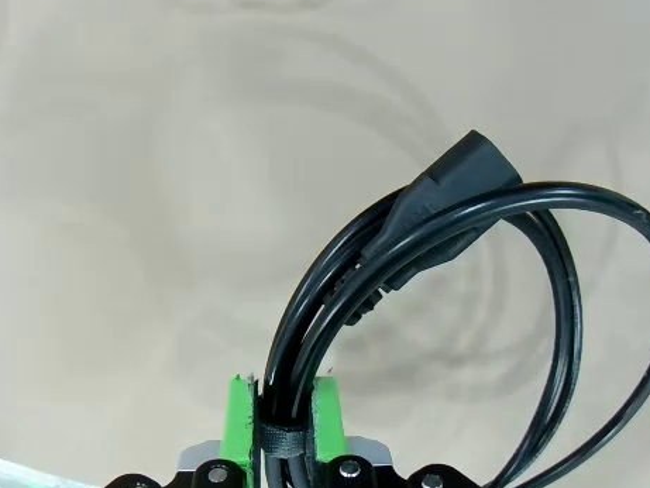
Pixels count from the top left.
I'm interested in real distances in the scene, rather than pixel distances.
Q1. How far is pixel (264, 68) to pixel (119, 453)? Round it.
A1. Around 24 cm.

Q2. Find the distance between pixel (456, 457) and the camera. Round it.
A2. Around 27 cm.

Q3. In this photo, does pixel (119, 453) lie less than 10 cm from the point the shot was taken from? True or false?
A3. False.

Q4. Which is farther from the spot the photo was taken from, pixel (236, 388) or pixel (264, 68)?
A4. Pixel (264, 68).

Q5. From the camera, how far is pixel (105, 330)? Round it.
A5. Around 26 cm.

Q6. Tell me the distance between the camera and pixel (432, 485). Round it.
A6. Around 10 cm.

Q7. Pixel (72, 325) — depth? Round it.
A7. Around 26 cm.

